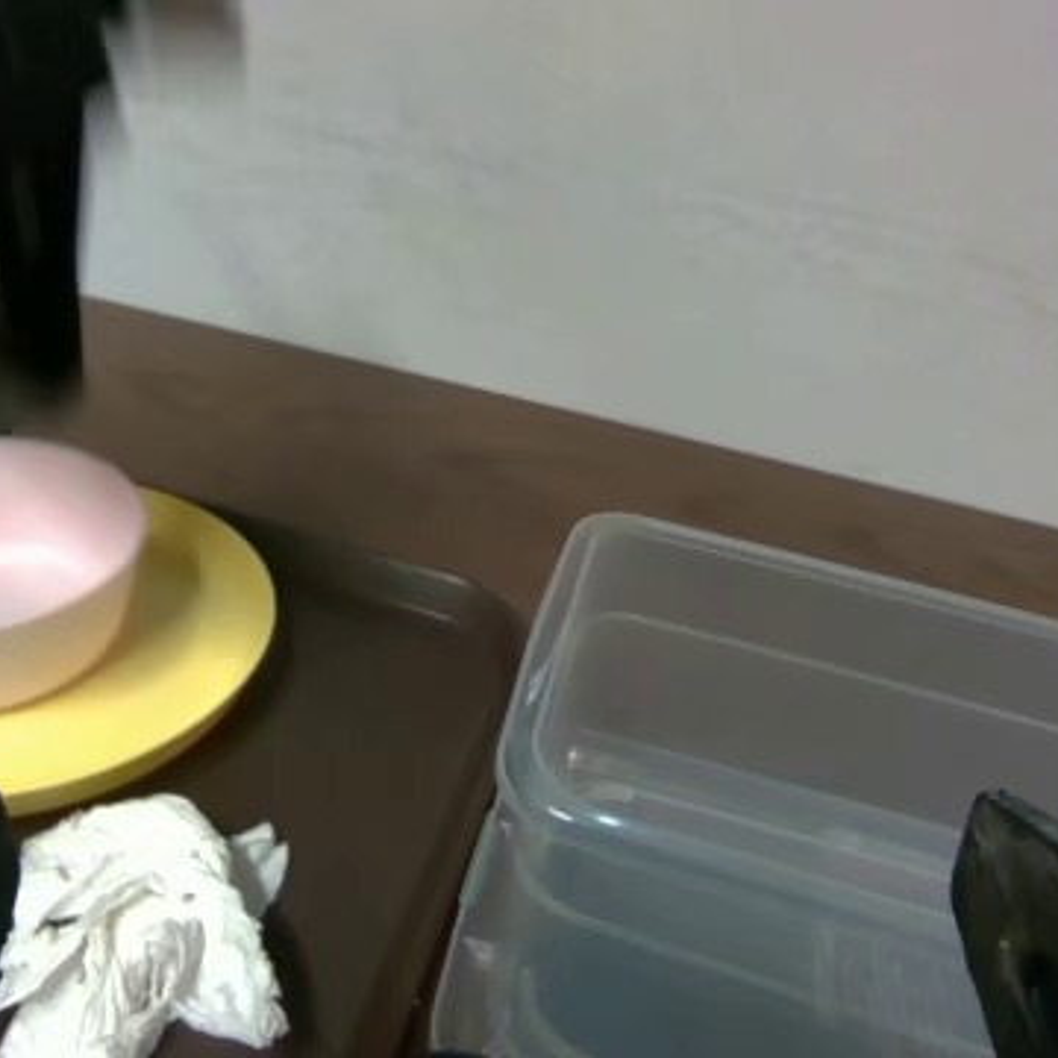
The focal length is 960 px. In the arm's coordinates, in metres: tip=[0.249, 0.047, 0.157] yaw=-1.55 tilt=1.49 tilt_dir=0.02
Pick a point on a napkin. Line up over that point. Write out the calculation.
Napkin: at (145, 927)
Spot straight below the gripper: below the picture
Error right in the picture ≈ -0.068 m
Error up in the picture ≈ 0.087 m
Picture right, in the arm's axes = (cos(yaw), sin(yaw)) = (cos(-1.55), sin(-1.55)) = (0.021, -1.000)
Picture up, in the arm's axes = (-sin(yaw), cos(yaw)) = (1.000, 0.021)
Move = error right × picture right + error up × picture up = -0.068 × (0.021, -1.000) + 0.087 × (1.000, 0.021) = (0.086, 0.070) m
Goal = tip + move = (0.249, 0.047) + (0.086, 0.070) = (0.335, 0.117) m
Length of the move = √(0.086² + 0.070²) = 0.111 m
Lined up before the move (within 0.02 m)? 0.111 ≥ 0.02, so no
